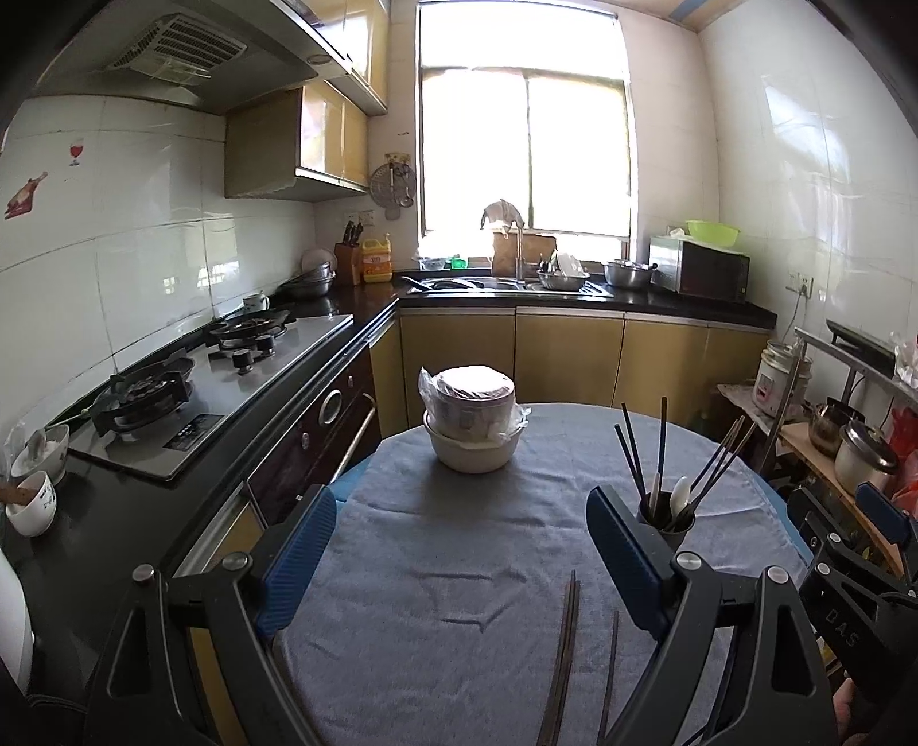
[INFO] the plastic bag seen at (470, 402) width across: 154 mm
[INFO] closer to camera (the grey cloth vs the cup seen at (256, 301)): the grey cloth
[INFO] the plastic bag seen at (470, 402) z-depth: 550 mm
